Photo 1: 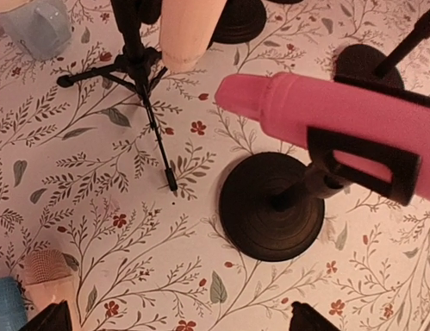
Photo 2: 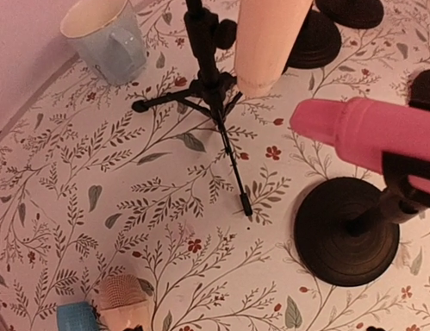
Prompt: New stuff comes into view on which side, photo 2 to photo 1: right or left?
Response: right

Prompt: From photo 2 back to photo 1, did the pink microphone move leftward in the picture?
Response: yes

